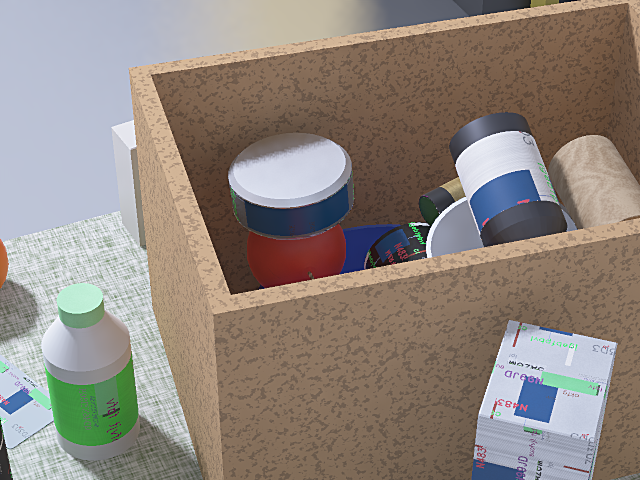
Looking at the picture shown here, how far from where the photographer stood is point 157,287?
102.4 cm

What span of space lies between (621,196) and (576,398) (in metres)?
0.177

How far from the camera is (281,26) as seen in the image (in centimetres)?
274.7

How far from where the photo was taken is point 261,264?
96.9cm

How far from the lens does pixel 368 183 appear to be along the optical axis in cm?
105.7

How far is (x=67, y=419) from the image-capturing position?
94.6cm

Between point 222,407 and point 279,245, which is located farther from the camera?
point 279,245

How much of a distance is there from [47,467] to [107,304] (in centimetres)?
17.0

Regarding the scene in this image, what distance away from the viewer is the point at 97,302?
0.908 metres

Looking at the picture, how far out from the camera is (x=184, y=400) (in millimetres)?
980

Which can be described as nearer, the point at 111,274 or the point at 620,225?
the point at 620,225

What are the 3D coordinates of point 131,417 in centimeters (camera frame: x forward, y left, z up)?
(96.4, 13.0, -12.3)

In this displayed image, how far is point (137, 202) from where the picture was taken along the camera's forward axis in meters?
1.119

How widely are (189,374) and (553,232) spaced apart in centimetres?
25.5

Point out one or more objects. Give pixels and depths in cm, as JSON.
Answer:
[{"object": "bottle", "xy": [505, 180], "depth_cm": 87.7}, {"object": "can", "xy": [291, 186], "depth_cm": 93.3}]

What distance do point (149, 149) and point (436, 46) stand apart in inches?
8.89

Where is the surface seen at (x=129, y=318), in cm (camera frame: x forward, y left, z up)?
(108.0, 14.8, -6.1)

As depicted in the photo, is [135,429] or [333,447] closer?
[333,447]
